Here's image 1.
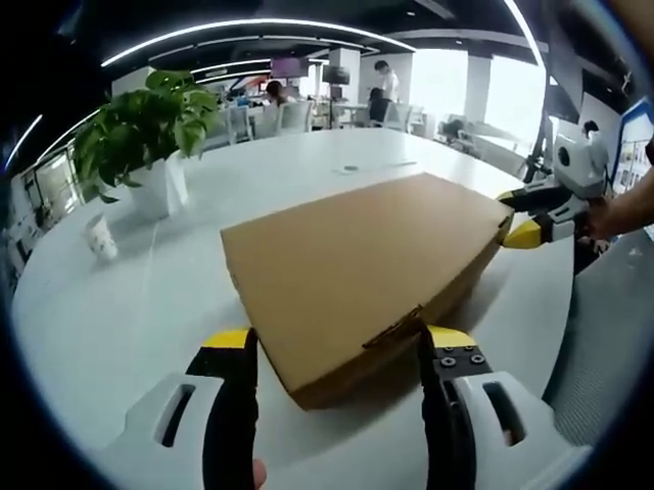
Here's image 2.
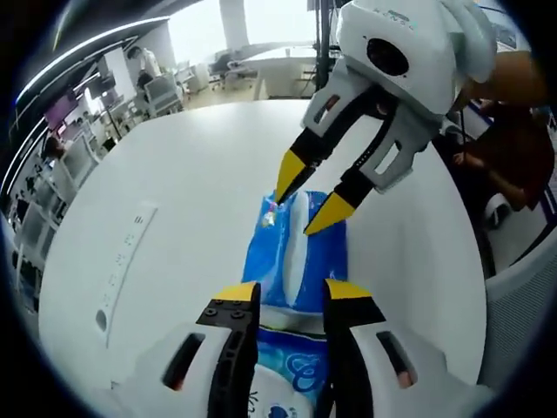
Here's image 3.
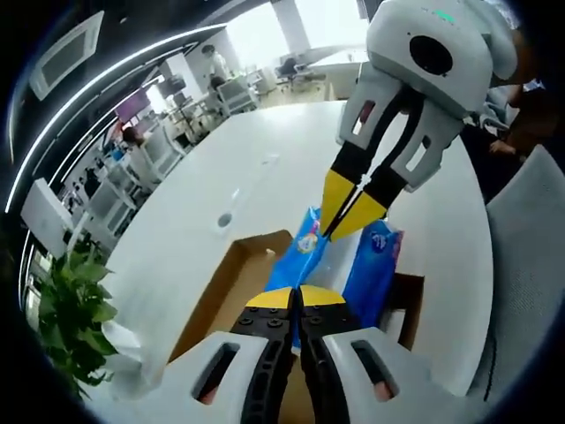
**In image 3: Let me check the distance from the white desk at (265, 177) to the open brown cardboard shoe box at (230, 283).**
1.0 ft

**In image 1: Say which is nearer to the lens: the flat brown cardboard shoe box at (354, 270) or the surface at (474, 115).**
the flat brown cardboard shoe box at (354, 270)

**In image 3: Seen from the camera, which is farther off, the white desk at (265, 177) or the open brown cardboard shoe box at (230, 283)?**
the white desk

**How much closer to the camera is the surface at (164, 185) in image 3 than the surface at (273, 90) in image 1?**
3.5 ft

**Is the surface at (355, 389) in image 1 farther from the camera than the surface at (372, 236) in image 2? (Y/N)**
N

